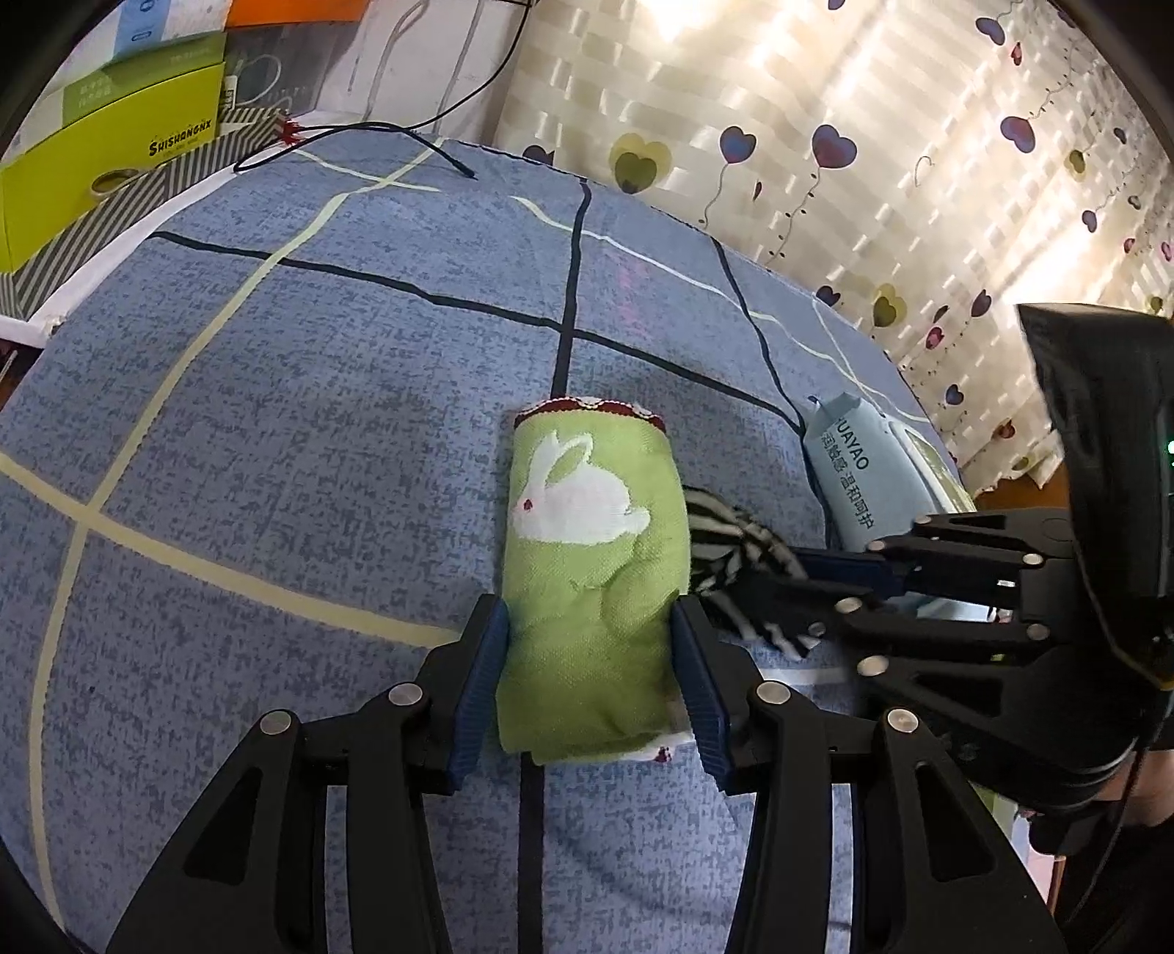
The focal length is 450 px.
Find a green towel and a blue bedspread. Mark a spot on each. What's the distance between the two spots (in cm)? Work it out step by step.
Green towel: at (596, 538), depth ≈ 12.5 cm
Blue bedspread: at (254, 459), depth ≈ 12.1 cm
Offset in the image plane ≈ 11.5 cm
Depth offset = 12.5 − 12.1 = 0.4 cm
Straight-line distance = √(offset in the image plane² + depth offset²) = √(11.5² + 0.4²) = 11.5 cm
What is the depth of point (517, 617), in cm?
11.7
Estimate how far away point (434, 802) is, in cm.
9.3
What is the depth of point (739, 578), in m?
0.15
